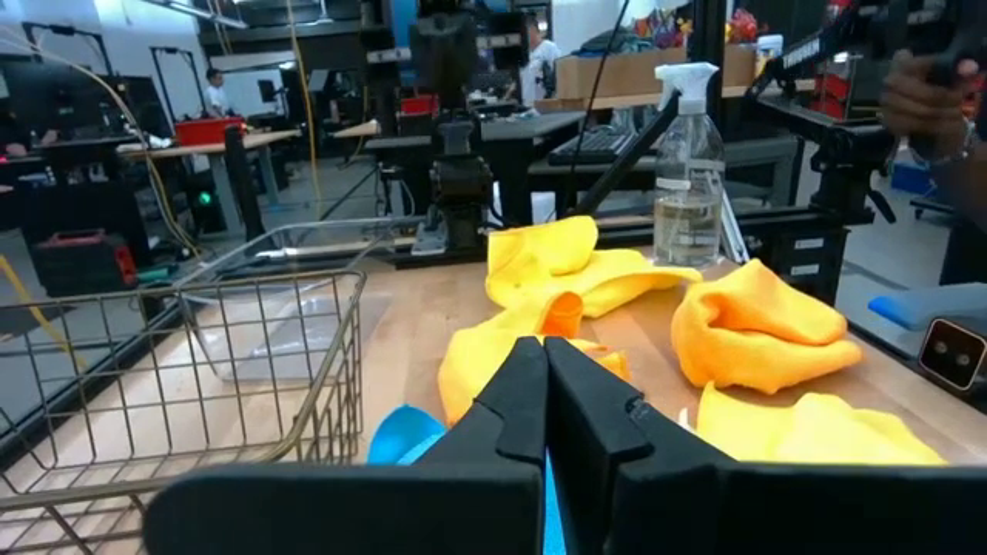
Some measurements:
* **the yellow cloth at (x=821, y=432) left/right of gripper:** Right
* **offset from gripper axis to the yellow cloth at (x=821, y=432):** Right by 8 inches; down by 6 inches
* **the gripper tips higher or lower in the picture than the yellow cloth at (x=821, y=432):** Higher
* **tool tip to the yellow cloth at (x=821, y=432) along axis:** 7 inches
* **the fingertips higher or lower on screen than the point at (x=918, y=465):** Higher
